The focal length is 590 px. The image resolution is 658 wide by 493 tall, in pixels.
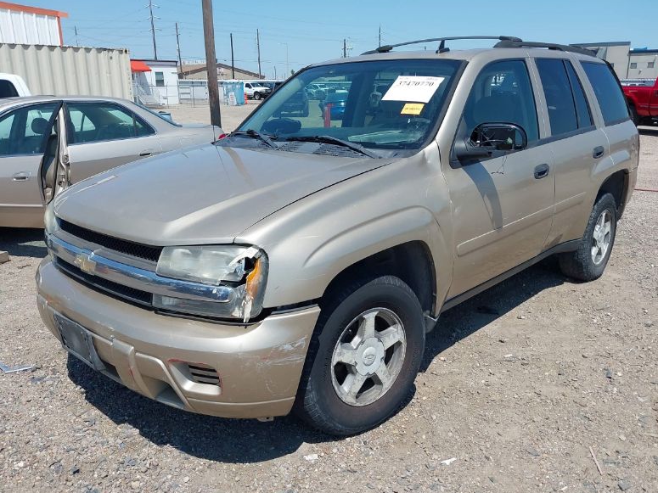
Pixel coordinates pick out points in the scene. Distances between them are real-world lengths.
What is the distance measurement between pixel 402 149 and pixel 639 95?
1663 cm

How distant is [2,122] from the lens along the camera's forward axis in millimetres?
5853

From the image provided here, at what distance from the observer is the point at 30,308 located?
4512 millimetres

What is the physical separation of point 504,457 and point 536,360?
1095 millimetres

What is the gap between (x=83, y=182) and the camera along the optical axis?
330cm

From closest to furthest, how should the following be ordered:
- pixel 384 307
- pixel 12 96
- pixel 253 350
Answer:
pixel 253 350, pixel 384 307, pixel 12 96

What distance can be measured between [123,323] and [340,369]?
102 centimetres

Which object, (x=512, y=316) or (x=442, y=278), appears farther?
(x=512, y=316)

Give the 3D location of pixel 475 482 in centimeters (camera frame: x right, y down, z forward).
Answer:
(65, 105, 262)

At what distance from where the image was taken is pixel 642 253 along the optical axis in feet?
19.3

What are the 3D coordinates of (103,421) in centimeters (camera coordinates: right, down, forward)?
(-117, 91, 306)

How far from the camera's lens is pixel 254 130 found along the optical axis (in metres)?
3.95

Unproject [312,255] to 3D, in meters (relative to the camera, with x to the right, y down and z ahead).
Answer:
(-0.07, 0.04, 2.39)

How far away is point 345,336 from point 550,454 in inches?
44.6

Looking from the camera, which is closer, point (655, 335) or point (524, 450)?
point (524, 450)

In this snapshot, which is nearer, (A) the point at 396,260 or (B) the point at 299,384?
(B) the point at 299,384

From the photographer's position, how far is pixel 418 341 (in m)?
3.04

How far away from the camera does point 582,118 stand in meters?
4.40

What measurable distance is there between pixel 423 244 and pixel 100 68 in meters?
13.1

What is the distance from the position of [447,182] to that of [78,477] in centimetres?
226

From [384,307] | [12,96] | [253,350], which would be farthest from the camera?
[12,96]

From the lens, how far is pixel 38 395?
3.29m

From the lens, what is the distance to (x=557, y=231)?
4183 mm
